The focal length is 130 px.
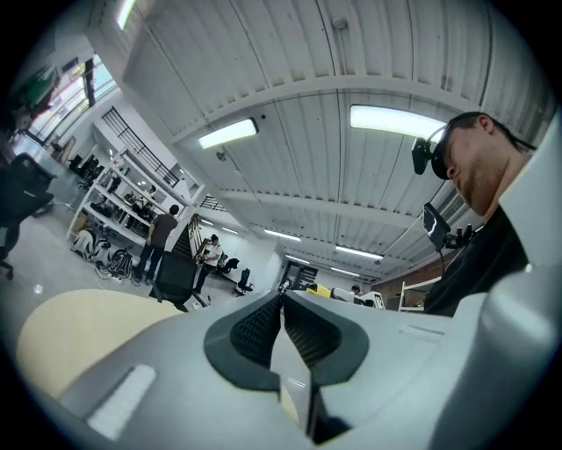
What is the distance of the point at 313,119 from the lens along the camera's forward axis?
1.265 m

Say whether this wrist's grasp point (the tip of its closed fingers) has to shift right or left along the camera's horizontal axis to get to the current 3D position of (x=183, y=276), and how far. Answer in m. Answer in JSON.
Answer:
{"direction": "left", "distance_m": 1.112}

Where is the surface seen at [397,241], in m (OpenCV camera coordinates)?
(2.631, 0.378, 2.425)

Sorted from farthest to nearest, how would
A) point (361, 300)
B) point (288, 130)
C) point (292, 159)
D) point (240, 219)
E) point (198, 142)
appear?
point (240, 219), point (198, 142), point (292, 159), point (288, 130), point (361, 300)

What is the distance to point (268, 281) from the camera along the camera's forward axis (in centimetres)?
477.3

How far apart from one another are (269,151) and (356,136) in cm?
127.7

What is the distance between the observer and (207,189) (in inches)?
133.01

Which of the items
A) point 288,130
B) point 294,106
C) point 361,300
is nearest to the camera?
point 361,300

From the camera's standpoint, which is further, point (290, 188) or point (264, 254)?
point (264, 254)

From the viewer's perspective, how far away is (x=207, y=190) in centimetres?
338.2

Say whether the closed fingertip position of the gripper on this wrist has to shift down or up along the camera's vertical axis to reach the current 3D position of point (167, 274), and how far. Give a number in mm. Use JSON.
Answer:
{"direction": "down", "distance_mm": 462}

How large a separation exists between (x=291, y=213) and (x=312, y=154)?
1829 mm

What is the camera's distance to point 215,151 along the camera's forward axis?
231.4cm

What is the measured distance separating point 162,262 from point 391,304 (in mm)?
4924

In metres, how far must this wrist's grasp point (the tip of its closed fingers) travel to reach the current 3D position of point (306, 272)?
5.363

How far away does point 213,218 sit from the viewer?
5.346 meters

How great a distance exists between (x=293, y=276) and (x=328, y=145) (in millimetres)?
4695

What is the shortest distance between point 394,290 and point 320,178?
4.364m

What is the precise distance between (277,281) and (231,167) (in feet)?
14.699

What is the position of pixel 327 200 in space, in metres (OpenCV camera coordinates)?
(0.874, -0.453, 2.422)

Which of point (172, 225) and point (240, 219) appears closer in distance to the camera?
point (172, 225)

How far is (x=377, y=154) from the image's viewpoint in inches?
50.35

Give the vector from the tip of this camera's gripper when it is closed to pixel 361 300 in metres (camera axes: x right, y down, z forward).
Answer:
(0.190, 0.134, 0.163)

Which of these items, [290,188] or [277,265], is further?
[277,265]

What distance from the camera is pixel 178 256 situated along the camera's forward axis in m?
1.242

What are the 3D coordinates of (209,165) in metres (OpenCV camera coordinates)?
(-1.739, -1.432, 2.832)

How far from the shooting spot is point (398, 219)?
6.035 feet
